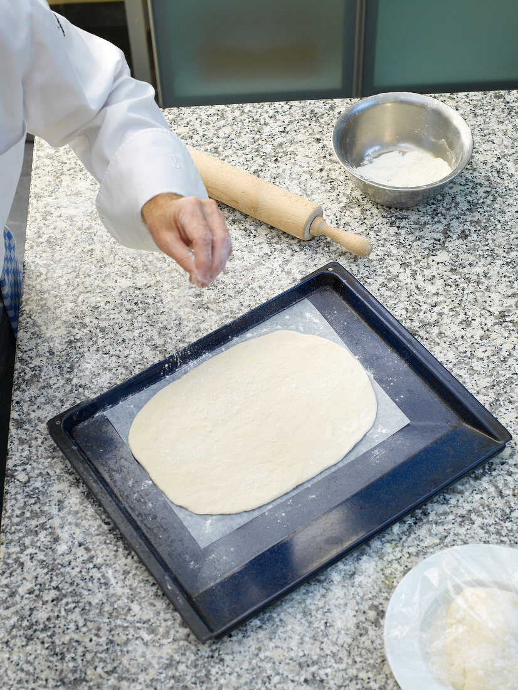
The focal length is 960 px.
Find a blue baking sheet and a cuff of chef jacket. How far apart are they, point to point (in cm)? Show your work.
Blue baking sheet: pixel (320, 504), depth ≈ 106.7 cm
Cuff of chef jacket: pixel (143, 183), depth ≈ 110.0 cm
Offset in the image plane ≈ 41.4 cm
Depth offset = 110.0 - 106.7 = 3.3 cm
Straight-line distance = sqrt(offset in the image plane^2 + depth offset^2) = sqrt(41.4^2 + 3.3^2) = 41.5 cm
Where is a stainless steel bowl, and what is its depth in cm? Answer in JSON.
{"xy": [401, 133], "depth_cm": 140.9}
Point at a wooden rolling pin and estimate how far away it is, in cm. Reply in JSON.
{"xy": [269, 202], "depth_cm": 129.8}
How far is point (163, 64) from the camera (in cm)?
180.9
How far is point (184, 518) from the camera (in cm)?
105.8
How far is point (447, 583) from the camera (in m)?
0.986
